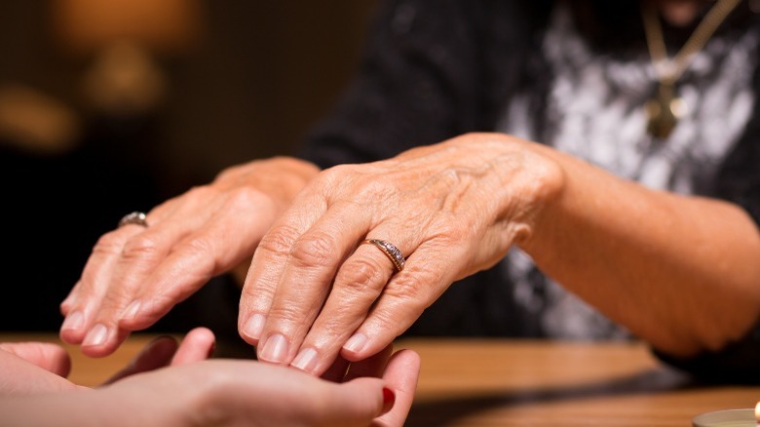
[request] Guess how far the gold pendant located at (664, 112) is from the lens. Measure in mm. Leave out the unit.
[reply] 835
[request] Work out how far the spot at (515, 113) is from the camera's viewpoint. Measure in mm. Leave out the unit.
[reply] 885
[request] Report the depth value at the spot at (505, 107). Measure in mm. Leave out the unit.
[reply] 890
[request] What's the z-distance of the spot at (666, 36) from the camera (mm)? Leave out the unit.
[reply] 852
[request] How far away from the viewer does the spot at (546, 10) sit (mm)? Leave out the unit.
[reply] 883
